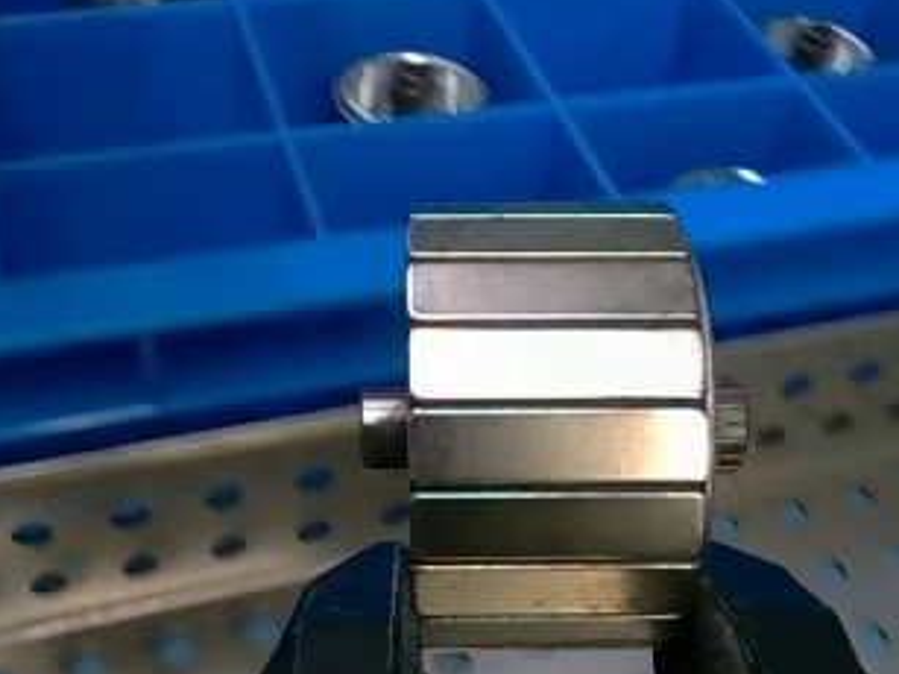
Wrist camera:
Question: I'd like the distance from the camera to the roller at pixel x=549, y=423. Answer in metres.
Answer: Roughly 0.09 metres

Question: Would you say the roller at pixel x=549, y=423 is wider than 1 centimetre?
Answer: Yep

